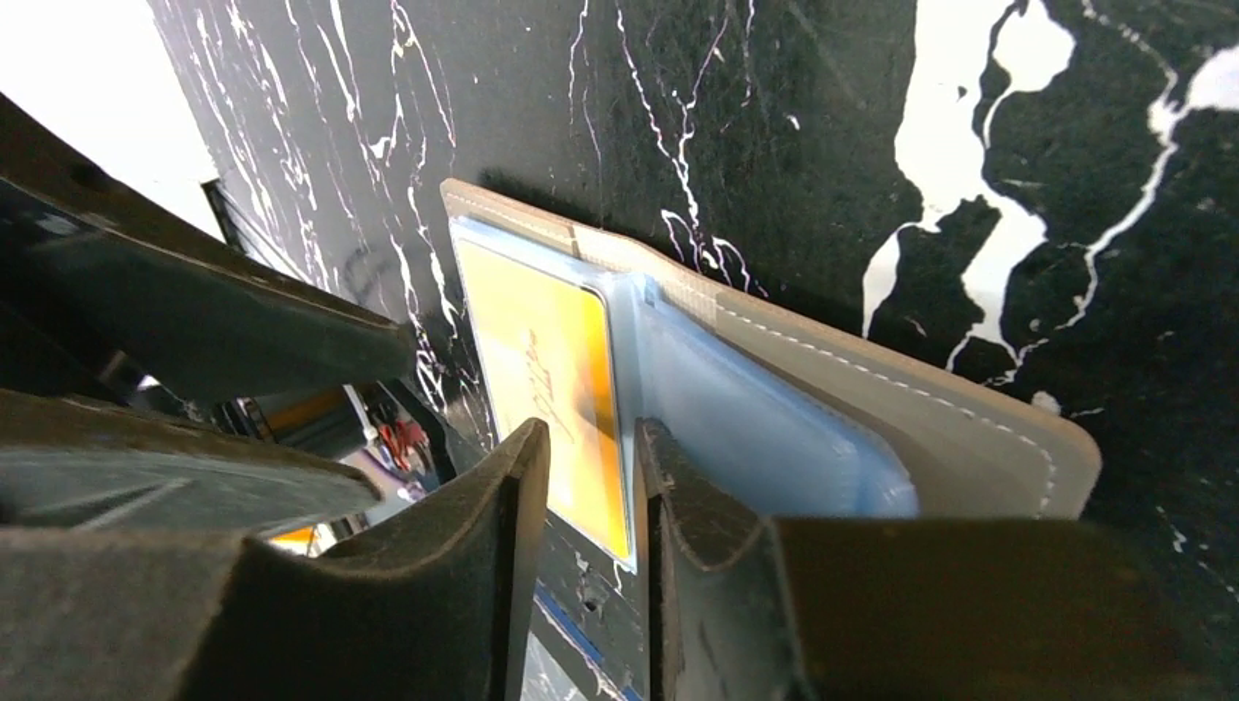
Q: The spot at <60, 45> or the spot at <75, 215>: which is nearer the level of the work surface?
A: the spot at <60, 45>
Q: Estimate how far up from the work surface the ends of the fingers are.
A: 1.6 centimetres
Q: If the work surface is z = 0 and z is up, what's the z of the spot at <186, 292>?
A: 7.4 centimetres
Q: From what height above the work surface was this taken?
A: 8.0 centimetres
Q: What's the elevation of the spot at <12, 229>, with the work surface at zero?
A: 9.7 centimetres
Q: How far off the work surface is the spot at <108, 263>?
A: 8.5 centimetres
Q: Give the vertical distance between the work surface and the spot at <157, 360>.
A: 8.7 centimetres
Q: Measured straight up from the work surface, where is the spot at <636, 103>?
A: 0.0 centimetres
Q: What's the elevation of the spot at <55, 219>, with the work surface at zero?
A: 8.9 centimetres
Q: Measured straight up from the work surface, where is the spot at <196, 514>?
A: 9.3 centimetres
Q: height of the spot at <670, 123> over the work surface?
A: 0.0 centimetres
